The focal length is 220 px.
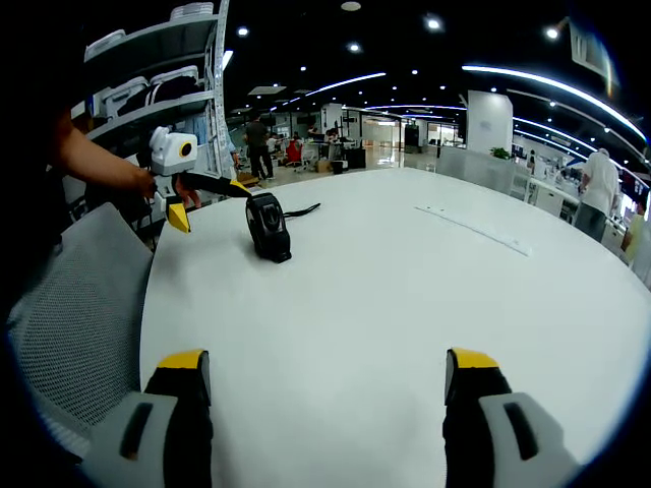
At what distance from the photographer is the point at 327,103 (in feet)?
16.403

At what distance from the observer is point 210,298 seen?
238mm

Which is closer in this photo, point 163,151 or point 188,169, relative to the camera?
point 163,151

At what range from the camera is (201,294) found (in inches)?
9.58

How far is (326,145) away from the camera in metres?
4.502

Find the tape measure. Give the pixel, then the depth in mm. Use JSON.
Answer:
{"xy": [269, 228], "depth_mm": 291}

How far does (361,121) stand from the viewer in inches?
196.24

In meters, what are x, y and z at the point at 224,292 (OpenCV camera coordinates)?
(-0.135, 0.053, 0.248)

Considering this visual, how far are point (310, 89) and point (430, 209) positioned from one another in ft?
19.192

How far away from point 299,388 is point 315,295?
115 millimetres

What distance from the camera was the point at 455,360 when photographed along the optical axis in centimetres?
8.7

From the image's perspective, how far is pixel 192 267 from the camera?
29.8 centimetres

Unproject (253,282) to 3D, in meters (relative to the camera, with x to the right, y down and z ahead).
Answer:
(-0.100, 0.041, 0.268)

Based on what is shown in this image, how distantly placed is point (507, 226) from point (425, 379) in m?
0.486

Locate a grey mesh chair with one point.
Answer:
(71, 305)

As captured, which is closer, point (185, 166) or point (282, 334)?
point (282, 334)

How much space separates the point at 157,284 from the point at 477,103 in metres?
5.723

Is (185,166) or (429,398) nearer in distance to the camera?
(429,398)

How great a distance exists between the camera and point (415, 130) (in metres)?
4.722
